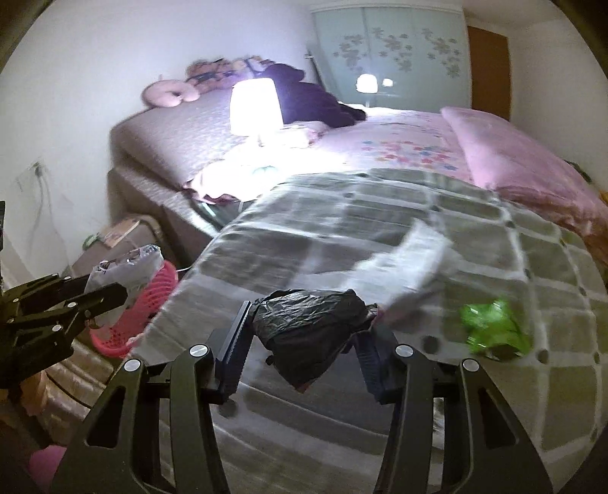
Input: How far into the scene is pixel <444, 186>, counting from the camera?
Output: 0.36 m or so.
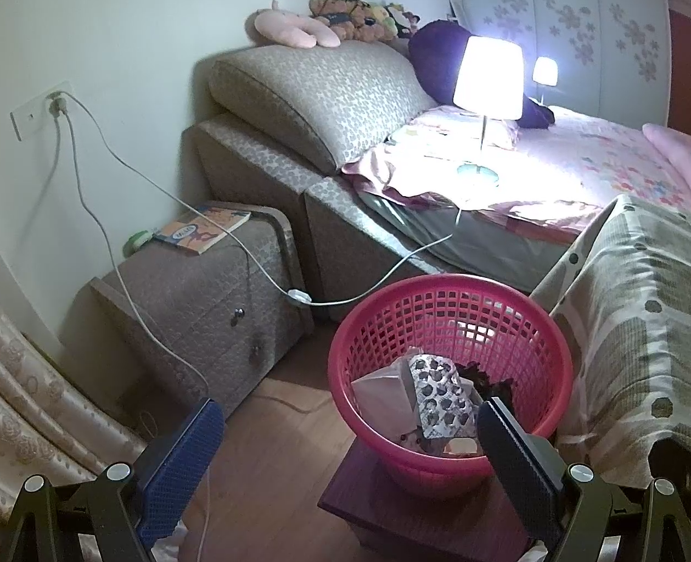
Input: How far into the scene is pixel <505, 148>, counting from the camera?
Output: 0.95 m or so.
